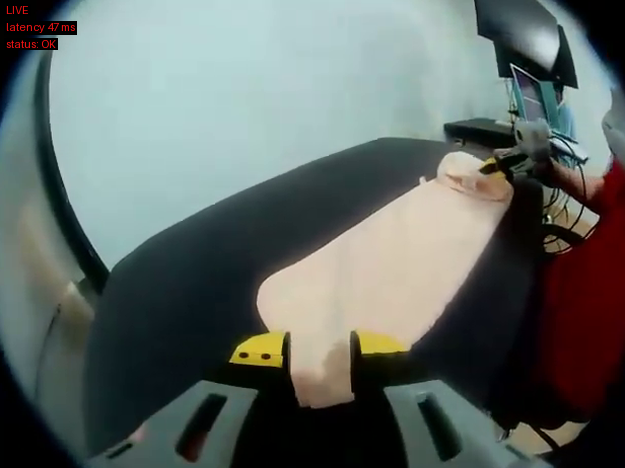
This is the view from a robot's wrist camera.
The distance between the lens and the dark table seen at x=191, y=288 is 0.271 m.
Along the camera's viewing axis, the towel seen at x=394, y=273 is 0.207 m out.
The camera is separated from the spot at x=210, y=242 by 0.377 m.
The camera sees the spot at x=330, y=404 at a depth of 0.115 m.
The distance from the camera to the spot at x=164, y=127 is 0.436 m.
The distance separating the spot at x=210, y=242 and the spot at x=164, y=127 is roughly 0.386 m.
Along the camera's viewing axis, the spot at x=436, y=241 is 0.227 m out.
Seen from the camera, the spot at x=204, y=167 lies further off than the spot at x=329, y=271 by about 0.319 m.
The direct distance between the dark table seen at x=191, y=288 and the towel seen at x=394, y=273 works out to 0.272 m.
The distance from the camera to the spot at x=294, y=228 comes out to 0.342 m.
